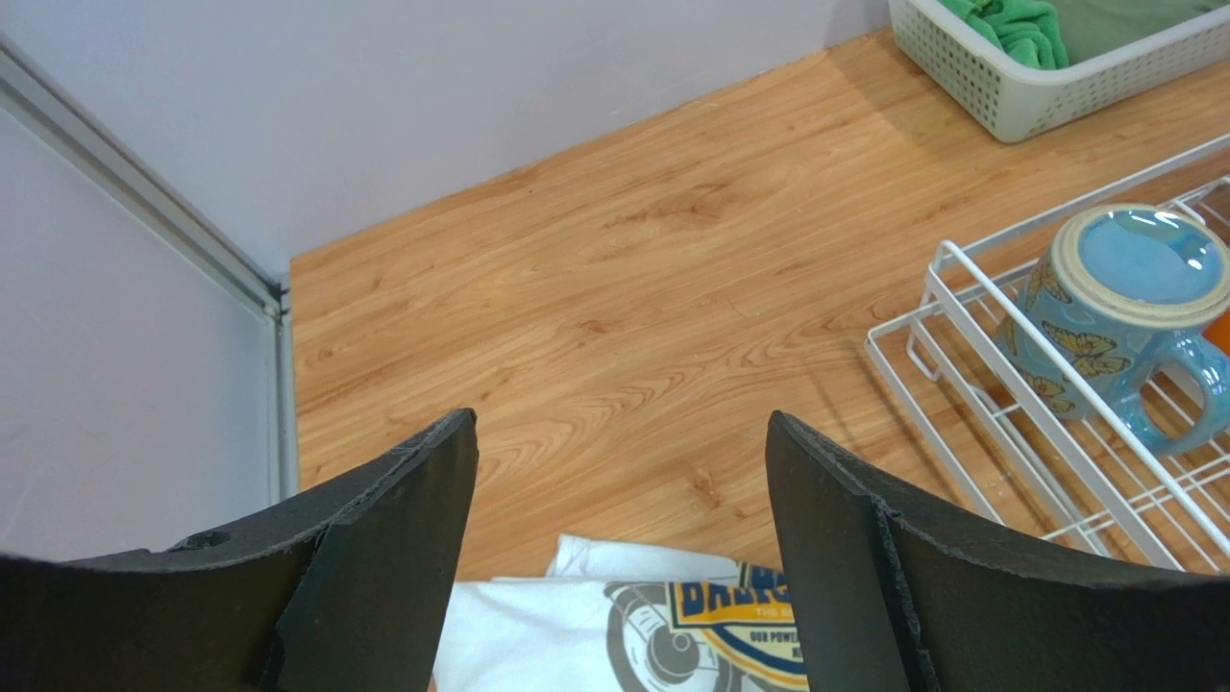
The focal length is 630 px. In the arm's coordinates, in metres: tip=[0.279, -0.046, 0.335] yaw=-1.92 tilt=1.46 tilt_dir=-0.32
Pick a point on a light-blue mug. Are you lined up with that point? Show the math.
Light-blue mug: at (1125, 294)
Where the gripper would land if lowered vertically: (718, 630)
Gap right in the picture ≈ 0.227 m
Gap up in the picture ≈ 0.135 m
Picture right, in the arm's axes = (cos(yaw), sin(yaw)) = (cos(-1.92), sin(-1.92)) = (-0.342, -0.940)
Picture up, in the arm's axes = (-sin(yaw), cos(yaw)) = (0.940, -0.342)
Move = gap right × picture right + gap up × picture up = 0.227 × (-0.342, -0.940) + 0.135 × (0.940, -0.342) = (0.049, -0.260) m
Goal = tip + move = (0.279, -0.046) + (0.049, -0.260) = (0.328, -0.306) m
Distance to move = √(0.049² + (-0.260)²) = 0.265 m
Lined up (within 0.02 m)? 0.265 ≥ 0.02, so no
